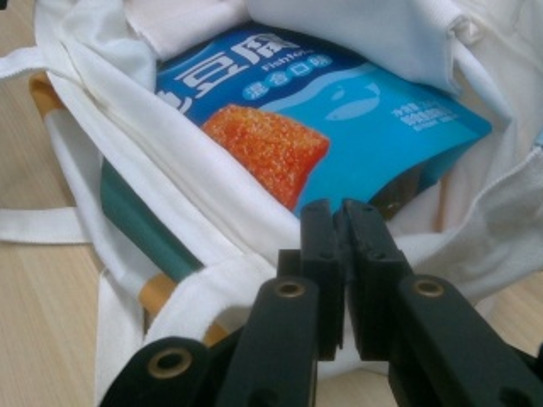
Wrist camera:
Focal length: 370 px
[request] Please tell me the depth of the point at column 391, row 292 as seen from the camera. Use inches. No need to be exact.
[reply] 3
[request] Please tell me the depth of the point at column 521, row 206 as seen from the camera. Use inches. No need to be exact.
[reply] 4
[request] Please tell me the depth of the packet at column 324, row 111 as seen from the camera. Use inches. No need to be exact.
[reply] 7
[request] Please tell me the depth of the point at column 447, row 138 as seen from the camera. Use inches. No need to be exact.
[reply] 6
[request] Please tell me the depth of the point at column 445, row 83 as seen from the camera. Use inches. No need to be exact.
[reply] 7
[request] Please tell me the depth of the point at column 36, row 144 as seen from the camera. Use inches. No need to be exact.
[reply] 12
